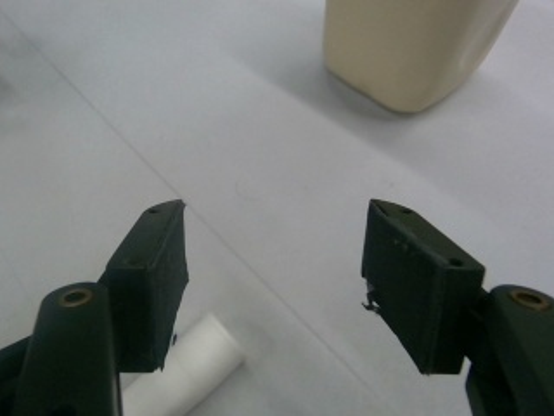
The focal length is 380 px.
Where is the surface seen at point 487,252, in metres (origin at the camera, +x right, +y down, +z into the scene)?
(0.100, 0.021, 0.190)

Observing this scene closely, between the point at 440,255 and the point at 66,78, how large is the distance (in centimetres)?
28.0

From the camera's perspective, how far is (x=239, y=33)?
0.923 feet

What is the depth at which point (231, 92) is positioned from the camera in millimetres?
249

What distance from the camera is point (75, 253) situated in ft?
0.622

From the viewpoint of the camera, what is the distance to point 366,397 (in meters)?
0.157

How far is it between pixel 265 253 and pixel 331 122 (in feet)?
0.315

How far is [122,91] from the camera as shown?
25.3 cm

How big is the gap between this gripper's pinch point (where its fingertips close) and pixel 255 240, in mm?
82

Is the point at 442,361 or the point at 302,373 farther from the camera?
the point at 302,373

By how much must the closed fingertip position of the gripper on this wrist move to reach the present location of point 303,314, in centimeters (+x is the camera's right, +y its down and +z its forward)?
(1.4, 4.2, 6.1)

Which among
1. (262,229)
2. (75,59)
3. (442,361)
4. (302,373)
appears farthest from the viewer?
(75,59)

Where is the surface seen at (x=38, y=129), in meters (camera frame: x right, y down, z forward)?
(-0.158, -0.052, 0.235)

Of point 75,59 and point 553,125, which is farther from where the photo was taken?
point 75,59

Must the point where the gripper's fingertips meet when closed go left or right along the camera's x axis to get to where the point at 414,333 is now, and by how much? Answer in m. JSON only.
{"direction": "right", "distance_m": 0.031}

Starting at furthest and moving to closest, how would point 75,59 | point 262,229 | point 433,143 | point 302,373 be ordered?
point 75,59, point 433,143, point 262,229, point 302,373

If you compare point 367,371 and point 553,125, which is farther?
point 553,125

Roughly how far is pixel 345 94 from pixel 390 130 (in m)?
0.039

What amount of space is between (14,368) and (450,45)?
8.23 inches

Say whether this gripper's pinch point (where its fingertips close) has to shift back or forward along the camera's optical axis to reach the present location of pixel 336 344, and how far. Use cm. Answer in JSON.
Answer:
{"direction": "forward", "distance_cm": 5.5}

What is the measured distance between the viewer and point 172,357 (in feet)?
0.468

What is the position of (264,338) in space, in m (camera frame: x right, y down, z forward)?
(-0.006, 0.058, 0.169)

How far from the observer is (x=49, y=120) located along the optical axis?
239 mm

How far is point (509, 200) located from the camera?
0.205m

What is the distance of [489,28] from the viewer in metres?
0.201

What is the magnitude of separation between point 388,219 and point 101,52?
270 millimetres
